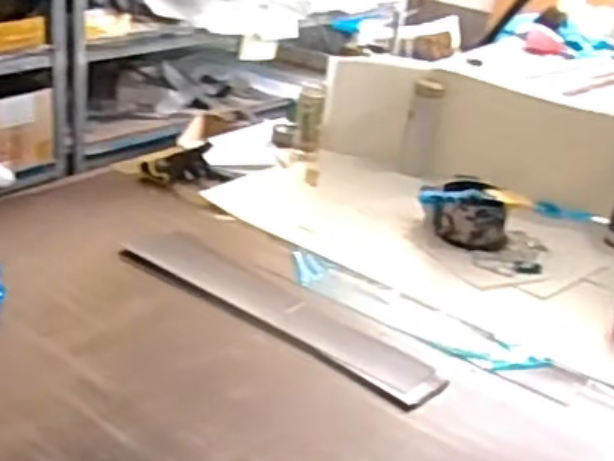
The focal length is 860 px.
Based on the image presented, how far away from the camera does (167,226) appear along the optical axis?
4.936 ft

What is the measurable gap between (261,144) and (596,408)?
3.177ft

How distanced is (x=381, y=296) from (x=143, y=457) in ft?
1.78

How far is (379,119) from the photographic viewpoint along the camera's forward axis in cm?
191.8

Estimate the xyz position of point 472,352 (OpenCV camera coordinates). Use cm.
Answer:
(24.6, 18.2, 129.2)

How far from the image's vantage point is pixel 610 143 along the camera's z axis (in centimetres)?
166.7

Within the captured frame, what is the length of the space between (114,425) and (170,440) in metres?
0.07

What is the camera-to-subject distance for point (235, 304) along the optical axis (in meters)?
1.30

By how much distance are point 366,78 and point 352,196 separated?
30.1 centimetres

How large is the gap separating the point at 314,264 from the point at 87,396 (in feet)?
1.64

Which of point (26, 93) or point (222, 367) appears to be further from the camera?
point (26, 93)

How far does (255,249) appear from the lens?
1.48m

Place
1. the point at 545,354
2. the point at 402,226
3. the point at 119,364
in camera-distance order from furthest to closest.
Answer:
the point at 402,226, the point at 545,354, the point at 119,364

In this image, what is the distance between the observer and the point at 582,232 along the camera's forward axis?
1652 mm

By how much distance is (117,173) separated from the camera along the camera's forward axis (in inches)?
66.97

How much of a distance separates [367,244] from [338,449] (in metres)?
0.57

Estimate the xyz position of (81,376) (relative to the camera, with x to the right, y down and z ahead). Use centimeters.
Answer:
(-29.7, 19.2, 112.0)

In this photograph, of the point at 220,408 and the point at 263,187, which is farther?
the point at 263,187

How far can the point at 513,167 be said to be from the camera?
5.954ft

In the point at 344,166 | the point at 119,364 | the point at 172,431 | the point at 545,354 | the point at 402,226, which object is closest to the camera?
the point at 172,431

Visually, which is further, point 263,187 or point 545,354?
point 263,187

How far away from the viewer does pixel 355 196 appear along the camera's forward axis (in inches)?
69.42

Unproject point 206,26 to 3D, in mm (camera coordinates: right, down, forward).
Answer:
(-335, -679, 2886)
